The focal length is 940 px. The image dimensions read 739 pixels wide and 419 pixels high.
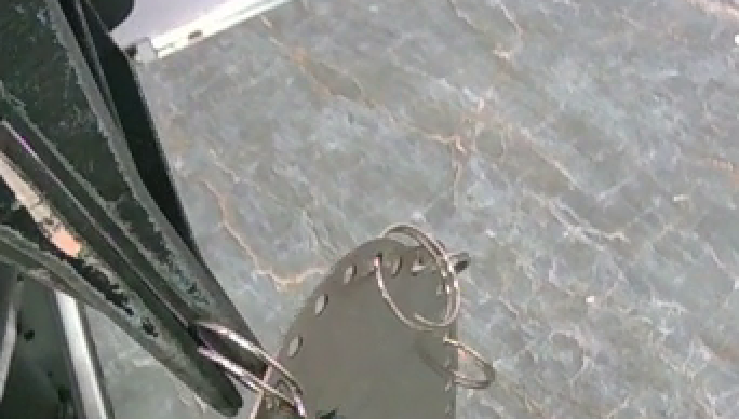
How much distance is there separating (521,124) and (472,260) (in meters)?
0.091

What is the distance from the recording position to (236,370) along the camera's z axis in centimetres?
15.3

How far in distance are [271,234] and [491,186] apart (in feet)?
0.385

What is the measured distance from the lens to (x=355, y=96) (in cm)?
54.9

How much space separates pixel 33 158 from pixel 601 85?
0.424 meters

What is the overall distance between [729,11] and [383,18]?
0.195 m

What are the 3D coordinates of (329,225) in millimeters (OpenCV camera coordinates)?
(-22, 10, 493)

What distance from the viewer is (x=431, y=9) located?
0.582 meters

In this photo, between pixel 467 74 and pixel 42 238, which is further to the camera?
pixel 467 74

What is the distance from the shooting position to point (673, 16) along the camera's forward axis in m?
0.542

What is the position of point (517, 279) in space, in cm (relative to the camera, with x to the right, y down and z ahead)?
(7.0, 3.5, 45.1)

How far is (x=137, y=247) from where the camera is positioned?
5.62 inches

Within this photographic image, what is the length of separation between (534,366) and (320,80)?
0.747 ft

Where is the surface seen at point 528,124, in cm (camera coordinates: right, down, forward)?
(8.4, -4.4, 51.2)

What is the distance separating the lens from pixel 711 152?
478 millimetres

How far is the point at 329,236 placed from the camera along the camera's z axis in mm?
488

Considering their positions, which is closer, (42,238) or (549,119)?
(42,238)

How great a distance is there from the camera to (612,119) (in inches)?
19.80

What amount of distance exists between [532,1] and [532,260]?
185 mm

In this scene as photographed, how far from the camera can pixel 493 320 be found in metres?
0.440
